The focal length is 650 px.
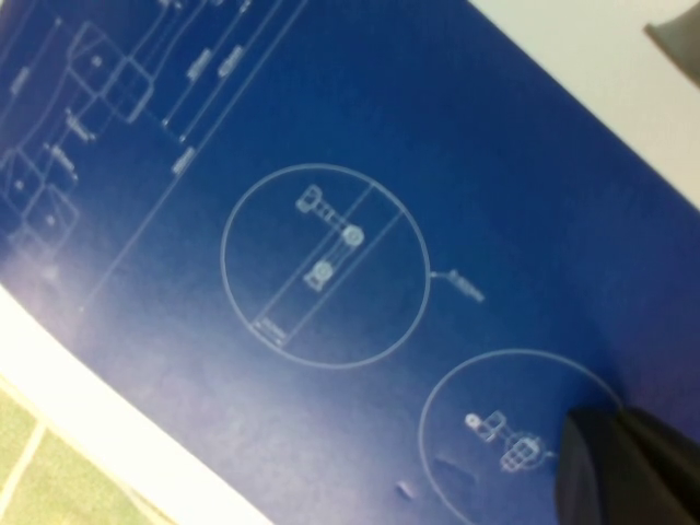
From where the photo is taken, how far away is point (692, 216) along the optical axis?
11.0 cm

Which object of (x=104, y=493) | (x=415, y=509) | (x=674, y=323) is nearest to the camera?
(x=674, y=323)

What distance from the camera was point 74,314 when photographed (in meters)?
0.14

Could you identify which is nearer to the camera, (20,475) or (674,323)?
(674,323)

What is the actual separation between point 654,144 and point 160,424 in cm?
11.2

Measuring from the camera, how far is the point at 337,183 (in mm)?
123

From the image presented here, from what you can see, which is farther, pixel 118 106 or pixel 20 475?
pixel 20 475

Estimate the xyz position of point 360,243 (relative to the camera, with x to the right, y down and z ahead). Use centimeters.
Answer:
(0.3, -0.7, 12.5)

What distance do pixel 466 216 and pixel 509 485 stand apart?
0.176ft

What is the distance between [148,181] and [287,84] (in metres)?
0.03

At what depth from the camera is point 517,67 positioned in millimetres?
111

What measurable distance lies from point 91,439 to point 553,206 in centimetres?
11.3

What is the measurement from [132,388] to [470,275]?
77mm

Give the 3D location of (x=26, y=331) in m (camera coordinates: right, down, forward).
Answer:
(-0.071, 0.012, 0.148)

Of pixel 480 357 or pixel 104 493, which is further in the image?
pixel 104 493

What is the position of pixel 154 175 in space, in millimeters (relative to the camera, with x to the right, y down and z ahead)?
(-37, -21, 130)

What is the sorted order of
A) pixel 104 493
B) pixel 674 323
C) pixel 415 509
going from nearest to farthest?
pixel 674 323
pixel 415 509
pixel 104 493

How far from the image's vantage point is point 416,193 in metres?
0.12

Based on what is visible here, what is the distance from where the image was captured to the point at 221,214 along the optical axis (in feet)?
0.42

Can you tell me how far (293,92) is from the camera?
12.0 cm

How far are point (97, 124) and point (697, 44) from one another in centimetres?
10.8

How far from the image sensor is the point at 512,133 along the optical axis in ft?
0.37

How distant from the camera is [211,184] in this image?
0.13 m
